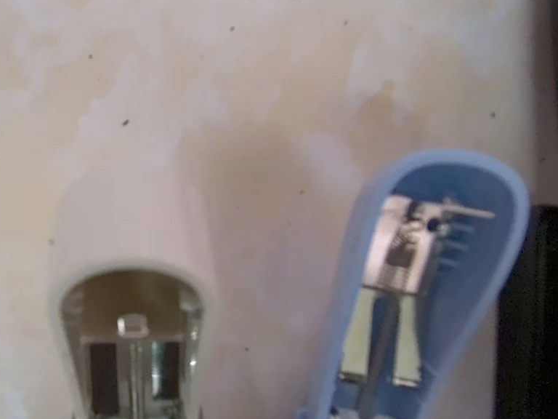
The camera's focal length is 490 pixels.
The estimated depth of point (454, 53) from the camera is 15.5 cm.
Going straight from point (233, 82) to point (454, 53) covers 6.0 cm.
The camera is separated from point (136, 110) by 12.8 cm.
